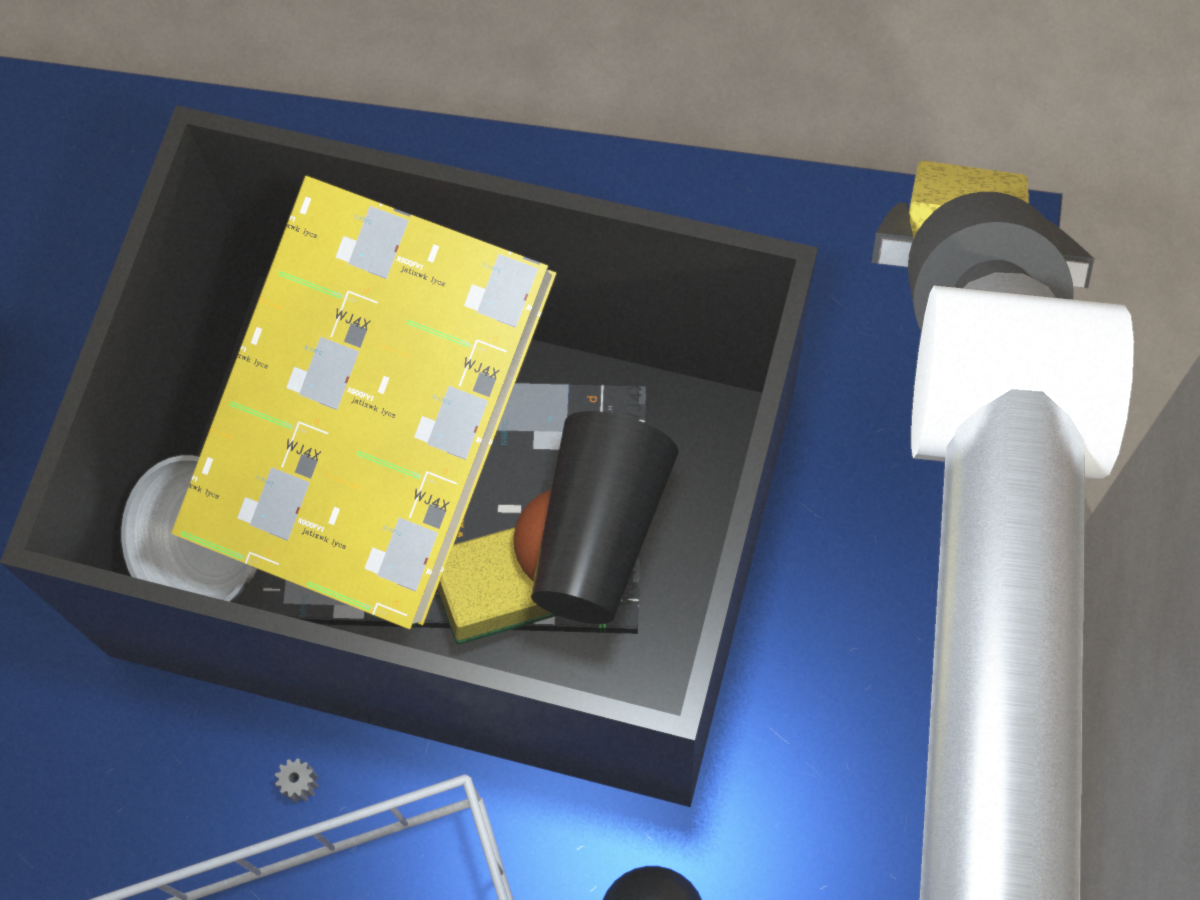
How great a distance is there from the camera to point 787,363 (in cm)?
108.3

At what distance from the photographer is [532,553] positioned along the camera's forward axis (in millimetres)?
1167

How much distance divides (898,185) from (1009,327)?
549mm

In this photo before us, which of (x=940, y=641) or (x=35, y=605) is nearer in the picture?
(x=940, y=641)

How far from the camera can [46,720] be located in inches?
49.28

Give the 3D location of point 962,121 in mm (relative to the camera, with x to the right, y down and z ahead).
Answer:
(427, -387, 2229)

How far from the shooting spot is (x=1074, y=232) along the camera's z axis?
2175 millimetres

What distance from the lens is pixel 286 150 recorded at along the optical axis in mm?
1149

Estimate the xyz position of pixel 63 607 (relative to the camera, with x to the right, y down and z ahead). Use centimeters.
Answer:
(-32.3, 9.5, 113.8)

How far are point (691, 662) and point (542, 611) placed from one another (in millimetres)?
108

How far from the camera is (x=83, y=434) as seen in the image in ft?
3.627

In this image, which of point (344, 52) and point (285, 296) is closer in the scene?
point (285, 296)

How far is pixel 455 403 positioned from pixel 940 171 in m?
0.331

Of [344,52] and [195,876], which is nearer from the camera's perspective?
[195,876]

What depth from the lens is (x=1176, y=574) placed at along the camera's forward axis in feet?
5.127

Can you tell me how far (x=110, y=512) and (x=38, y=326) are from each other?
23.5 cm

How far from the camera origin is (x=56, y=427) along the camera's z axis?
1085 mm

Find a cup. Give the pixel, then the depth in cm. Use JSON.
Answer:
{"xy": [599, 513], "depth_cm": 110.2}
